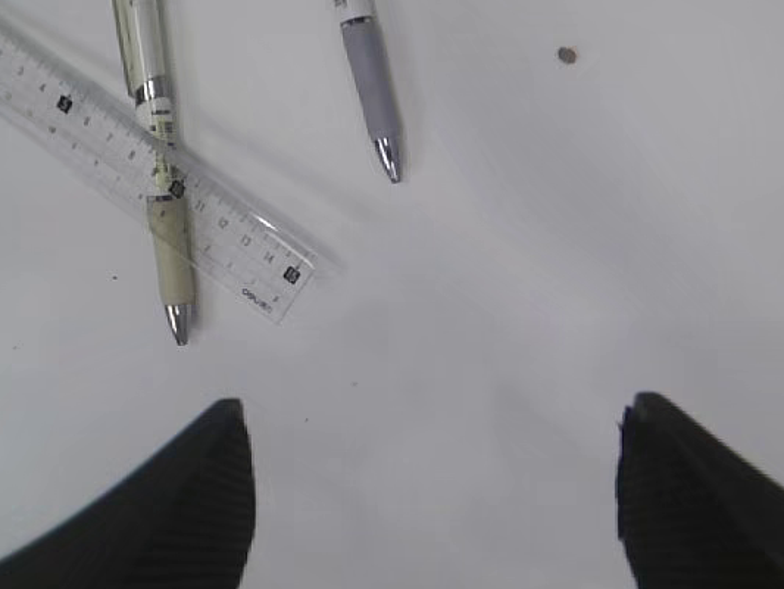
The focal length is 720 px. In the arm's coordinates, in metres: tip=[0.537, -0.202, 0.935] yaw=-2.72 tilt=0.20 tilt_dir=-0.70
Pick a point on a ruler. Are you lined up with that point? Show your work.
Ruler: pixel (240, 245)
Where the gripper would land: (458, 236)
Offset right in the picture ≈ -0.076 m
Offset up in the picture ≈ -0.001 m
Picture right, in the arm's axes = (cos(yaw), sin(yaw)) = (cos(-2.72), sin(-2.72)) = (-0.912, -0.409)
Picture up, in the arm's axes = (-sin(yaw), cos(yaw)) = (0.409, -0.912)
Move = offset right * picture right + offset up * picture up = -0.076 * (-0.912, -0.409) + (-0.001) * (0.409, -0.912) = (0.069, 0.032) m
Target = tip + move = (0.537, -0.202) + (0.069, 0.032) = (0.606, -0.170) m
Length of the move = sqrt(0.069^2 + 0.032^2) = 0.076 m
Lined up (within 0.02 m)? 0.076 >= 0.02, so no
